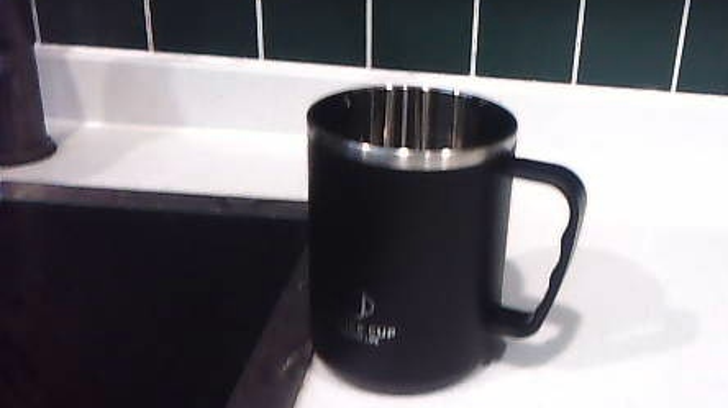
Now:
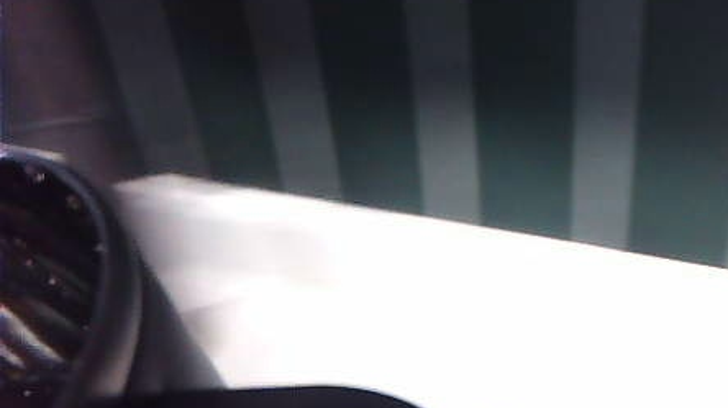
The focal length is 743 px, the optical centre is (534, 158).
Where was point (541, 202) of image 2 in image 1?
[318, 31]
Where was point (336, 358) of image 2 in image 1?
[162, 150]
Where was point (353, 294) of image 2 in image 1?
[171, 125]
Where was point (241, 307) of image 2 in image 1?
[76, 133]
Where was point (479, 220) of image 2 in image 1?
[273, 52]
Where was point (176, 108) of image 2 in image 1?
out of view
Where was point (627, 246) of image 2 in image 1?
[380, 61]
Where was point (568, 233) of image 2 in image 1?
[339, 55]
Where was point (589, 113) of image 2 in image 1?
out of view
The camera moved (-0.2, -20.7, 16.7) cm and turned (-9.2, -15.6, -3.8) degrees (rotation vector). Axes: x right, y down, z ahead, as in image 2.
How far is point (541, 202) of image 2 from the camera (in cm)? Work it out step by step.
Match in image 1: (318, 31)
Lens distortion: small
With the camera's turn undone = (318, 31) rotated by (9.2, 15.6, 3.8) degrees = (535, -97)
Disparity in y = -97 − 202 = -299 px
Pixels from centre = -97 − 158 = -255 px
Depth = (focal length × move down − pixels from centre × move ahead) / disparity = (743 × (-20.7) − (-255) × 16.7) / (-299) = (-15380.1 − (-4258.5)) / (-299) = -11121.6 / (-299) = 37.2 cm
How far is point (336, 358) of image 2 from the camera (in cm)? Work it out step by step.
Match in image 1: (162, 150)
Lens distortion: small
With the camera's turn undone = (162, 150) rotated by (9.2, 15.6, 3.8) degrees = (391, 18)
Disparity in y = 18 − 358 = -340 px
Pixels from centre = 18 − 158 = -140 px
Depth = (focal length × move down − pixels from centre × move ahead) / disparity = (743 × (-20.7) − (-140) × 16.7) / (-340) = (-15380.1 − (-2338)) / (-340) = -13042.1 / (-340) = 38.4 cm
